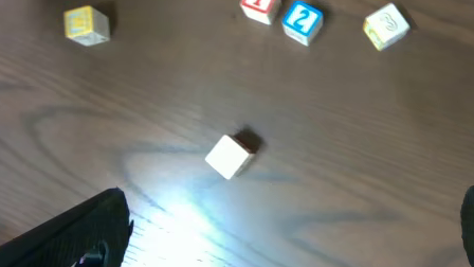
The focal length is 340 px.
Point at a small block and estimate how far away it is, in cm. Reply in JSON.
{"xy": [228, 157], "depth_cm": 31.7}
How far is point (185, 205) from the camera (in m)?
0.342
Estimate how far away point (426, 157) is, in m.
0.330
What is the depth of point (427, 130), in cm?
33.5
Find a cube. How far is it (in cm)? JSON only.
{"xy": [261, 0], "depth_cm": 34.5}
